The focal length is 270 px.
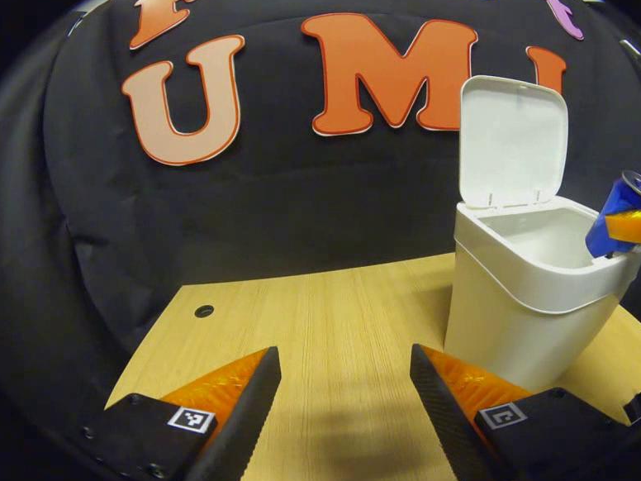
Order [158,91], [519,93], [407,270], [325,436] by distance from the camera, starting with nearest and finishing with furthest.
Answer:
[519,93]
[325,436]
[158,91]
[407,270]

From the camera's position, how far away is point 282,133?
0.520 m

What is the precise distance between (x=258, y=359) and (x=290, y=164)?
19.96 inches

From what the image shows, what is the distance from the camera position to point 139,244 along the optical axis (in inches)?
25.47

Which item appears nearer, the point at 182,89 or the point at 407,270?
the point at 182,89

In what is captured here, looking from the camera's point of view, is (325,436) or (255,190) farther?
(255,190)

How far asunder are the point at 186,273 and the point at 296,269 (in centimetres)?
33.4

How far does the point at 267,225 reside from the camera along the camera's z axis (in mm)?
642

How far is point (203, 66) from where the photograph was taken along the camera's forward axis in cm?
41.0

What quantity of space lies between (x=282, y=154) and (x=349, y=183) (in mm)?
170

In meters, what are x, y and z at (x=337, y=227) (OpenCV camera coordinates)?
(0.041, -0.036, 0.650)

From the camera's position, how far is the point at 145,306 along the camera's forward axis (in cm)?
66.0

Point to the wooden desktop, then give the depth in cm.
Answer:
[325,325], 56.2 cm

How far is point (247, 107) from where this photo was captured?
481 mm

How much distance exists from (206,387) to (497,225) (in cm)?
38.3

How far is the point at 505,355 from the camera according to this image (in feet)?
0.704

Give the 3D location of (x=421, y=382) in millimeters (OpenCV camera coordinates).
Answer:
(52, 86, 114)

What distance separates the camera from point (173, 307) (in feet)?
2.200
